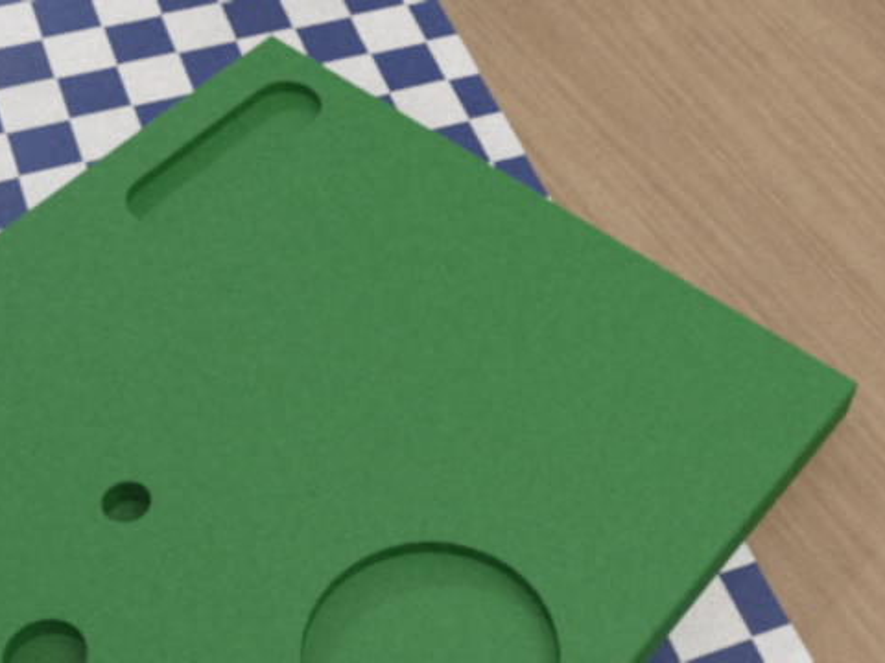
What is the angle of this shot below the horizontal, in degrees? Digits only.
51
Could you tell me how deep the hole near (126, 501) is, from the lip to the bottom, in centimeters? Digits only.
0.6
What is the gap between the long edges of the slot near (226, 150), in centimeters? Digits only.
1.5
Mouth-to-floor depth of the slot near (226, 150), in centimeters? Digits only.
0.3
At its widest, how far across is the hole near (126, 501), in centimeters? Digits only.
0.9
